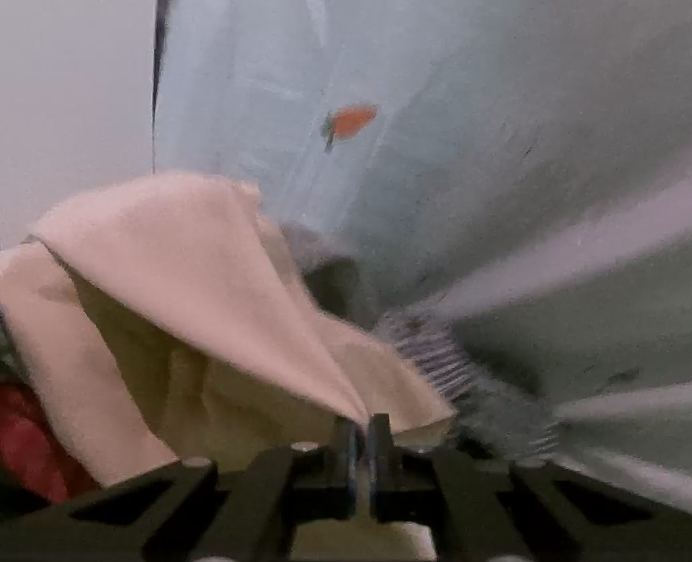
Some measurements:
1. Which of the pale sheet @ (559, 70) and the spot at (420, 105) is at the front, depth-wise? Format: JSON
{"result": "pale sheet @ (559, 70)"}
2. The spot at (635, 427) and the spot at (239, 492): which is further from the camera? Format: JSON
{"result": "spot at (635, 427)"}
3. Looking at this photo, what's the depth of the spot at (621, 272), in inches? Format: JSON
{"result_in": 13.0}
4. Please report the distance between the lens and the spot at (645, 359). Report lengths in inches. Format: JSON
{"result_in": 13.1}
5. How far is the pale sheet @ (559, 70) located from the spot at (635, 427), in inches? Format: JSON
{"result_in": 11.1}
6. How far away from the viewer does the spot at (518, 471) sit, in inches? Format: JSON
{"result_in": 3.3}
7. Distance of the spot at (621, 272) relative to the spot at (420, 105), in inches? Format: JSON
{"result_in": 8.2}
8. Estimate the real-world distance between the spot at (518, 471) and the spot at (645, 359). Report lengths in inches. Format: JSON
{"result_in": 12.5}
